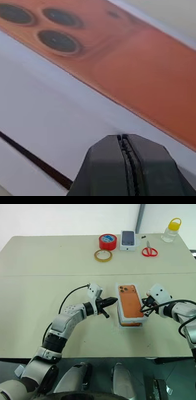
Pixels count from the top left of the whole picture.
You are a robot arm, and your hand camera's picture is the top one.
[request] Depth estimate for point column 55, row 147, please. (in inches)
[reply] About 4.5in
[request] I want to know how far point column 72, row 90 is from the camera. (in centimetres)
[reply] About 11.0cm
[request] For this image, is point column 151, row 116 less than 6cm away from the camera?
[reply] No
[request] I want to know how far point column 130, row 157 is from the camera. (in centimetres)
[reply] About 8.1cm
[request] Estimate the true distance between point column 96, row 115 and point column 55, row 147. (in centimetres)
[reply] About 1.8cm
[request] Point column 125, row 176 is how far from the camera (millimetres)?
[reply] About 73mm
